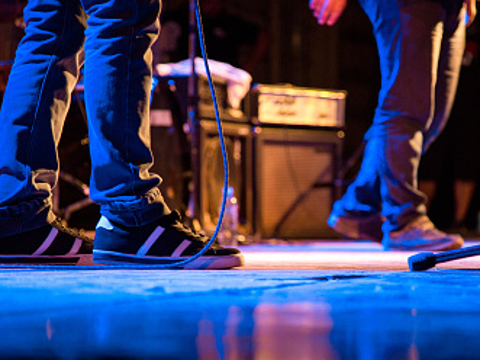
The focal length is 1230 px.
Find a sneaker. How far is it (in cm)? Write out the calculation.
Position in the image: (160, 246)
Opposite edges: (94, 238), (242, 256)
Size in pixels = sqrt((242 - 94)^2 + (256 - 238)^2) = 149 px
Actual size: about 28.4 cm
Distance = focal length * actual size / size in pixels = 1230 * 28.4 / 149 = 234.4 cm
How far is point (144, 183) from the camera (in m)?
2.313
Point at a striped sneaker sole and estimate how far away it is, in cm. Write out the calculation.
Position in the image: (167, 262)
Opposite edges: (92, 257), (244, 263)
Size in pixels = sqrt((244 - 92)^2 + (263 - 257)^2) = 152 px
Actual size: about 29.2 cm
Distance = focal length * actual size / size in pixels = 1230 * 29.2 / 152 = 236.3 cm
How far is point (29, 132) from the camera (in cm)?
234.8
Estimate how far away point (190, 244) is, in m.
2.351
